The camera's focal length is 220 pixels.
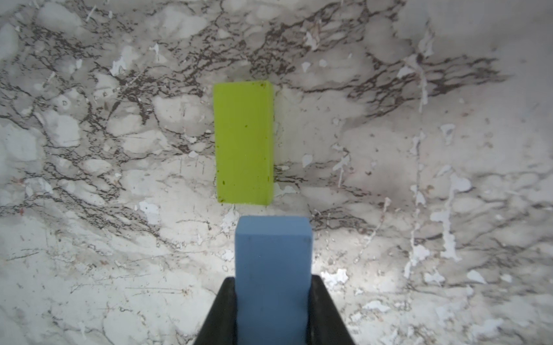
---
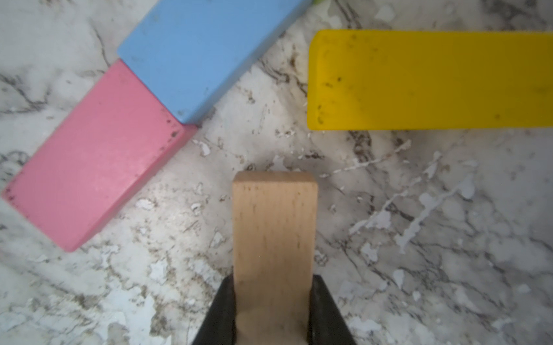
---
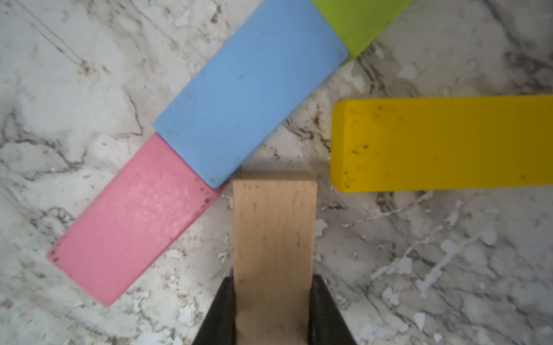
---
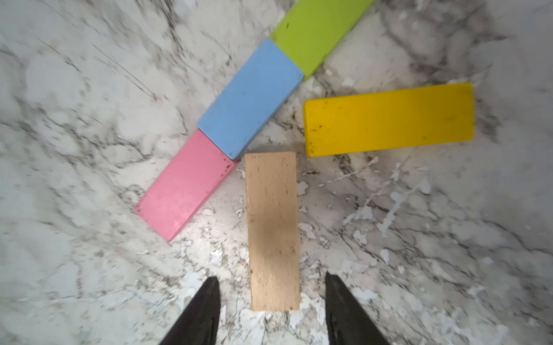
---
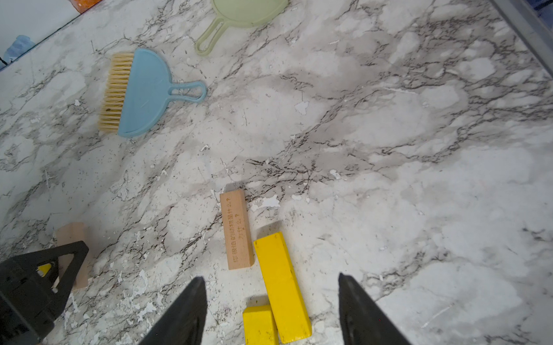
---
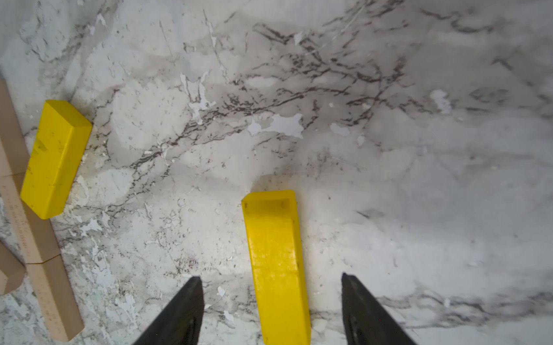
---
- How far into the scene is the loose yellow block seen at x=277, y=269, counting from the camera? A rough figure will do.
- 13 cm
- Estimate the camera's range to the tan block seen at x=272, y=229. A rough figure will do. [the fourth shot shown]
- 13 cm
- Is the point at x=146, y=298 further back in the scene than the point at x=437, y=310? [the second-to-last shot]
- yes
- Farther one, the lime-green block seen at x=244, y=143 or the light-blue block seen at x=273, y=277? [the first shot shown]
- the lime-green block
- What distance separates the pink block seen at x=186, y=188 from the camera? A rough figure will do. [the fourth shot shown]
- 12 cm
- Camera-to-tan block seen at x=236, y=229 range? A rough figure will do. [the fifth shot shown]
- 23 cm
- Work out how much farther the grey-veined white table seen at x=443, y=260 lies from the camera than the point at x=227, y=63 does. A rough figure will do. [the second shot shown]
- 4 cm
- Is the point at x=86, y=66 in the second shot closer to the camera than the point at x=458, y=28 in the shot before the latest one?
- yes
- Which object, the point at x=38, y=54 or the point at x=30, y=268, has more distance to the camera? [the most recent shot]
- the point at x=30, y=268
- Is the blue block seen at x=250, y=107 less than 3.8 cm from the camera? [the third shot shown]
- no
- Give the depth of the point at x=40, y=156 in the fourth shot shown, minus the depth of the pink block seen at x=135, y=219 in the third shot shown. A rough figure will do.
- 6 cm
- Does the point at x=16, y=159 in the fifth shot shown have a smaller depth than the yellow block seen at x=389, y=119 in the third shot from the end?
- no
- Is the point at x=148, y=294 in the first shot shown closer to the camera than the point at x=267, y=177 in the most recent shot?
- no
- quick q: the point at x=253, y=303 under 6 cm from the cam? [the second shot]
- no
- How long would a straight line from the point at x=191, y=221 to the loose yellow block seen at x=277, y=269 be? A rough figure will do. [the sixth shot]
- 7 cm
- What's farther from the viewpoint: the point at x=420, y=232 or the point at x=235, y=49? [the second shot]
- the point at x=420, y=232
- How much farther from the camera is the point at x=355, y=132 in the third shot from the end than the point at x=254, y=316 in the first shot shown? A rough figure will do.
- 4 cm
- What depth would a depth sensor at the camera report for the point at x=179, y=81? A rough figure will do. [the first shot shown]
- 13 cm
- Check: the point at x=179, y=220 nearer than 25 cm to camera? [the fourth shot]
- yes
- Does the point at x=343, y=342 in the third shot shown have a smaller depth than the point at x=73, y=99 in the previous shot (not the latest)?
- yes
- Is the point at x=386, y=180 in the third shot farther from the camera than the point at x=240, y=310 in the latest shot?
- no
